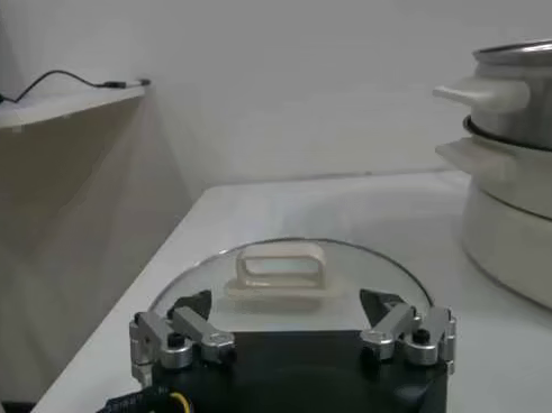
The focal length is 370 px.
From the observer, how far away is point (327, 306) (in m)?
0.37

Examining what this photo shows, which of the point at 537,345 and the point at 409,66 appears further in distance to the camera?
the point at 409,66

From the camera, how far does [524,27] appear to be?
60.3 centimetres

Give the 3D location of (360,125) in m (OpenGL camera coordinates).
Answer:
(0.157, 0.152, -0.695)

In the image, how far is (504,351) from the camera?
0.30m

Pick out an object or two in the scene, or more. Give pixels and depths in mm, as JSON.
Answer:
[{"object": "white handle", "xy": [279, 273], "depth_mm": 368}]

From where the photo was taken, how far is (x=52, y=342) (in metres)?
0.98

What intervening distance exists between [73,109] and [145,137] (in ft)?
0.81

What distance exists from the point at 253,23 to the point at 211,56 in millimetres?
96

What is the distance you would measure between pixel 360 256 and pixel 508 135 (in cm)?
20.2

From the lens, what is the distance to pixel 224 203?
66.2 cm

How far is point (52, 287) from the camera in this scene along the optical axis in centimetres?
90.9

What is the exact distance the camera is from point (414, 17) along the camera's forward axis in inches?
24.29

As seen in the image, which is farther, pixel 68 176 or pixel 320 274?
pixel 68 176

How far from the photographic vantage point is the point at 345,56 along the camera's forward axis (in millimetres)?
654

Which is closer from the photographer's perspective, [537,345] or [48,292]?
[537,345]

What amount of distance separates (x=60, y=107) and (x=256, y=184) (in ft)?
1.22

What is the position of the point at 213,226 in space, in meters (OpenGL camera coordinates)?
(-0.099, -0.031, -0.578)
